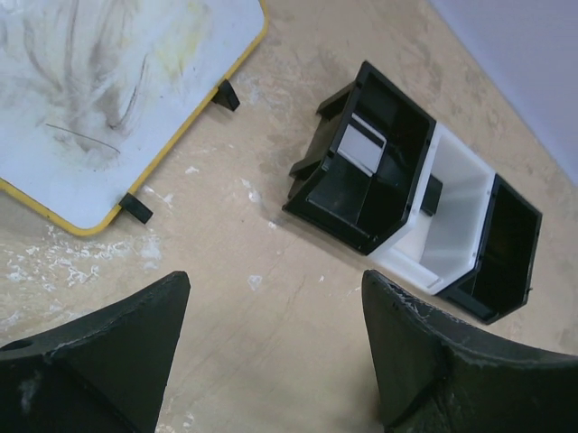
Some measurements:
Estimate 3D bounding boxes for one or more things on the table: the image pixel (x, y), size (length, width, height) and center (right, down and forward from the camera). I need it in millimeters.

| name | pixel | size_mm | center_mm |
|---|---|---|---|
| black plastic bin | [357, 179] | [177, 123, 80] | [78, -62, 407] |

